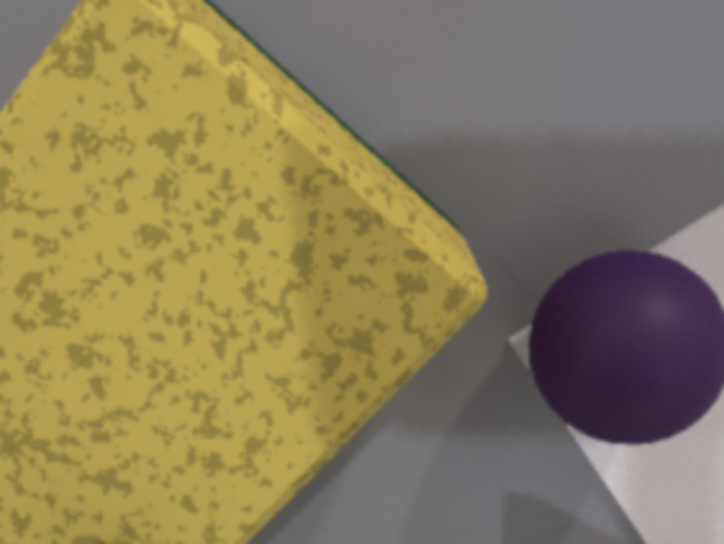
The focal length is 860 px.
> i need the depth for the ball seen at <630, 347>
Report lengths in centimetres.
11
> Could you figure out which of the spot at pixel <558, 121> and the sponge seen at <119, 327> is farther away?
spot at pixel <558, 121>
> Give me the range from the camera to the spot at pixel <689, 316>. Report lengths in centimetres.
11
> The spot at pixel <535, 162> — depth, in centimetres?
13
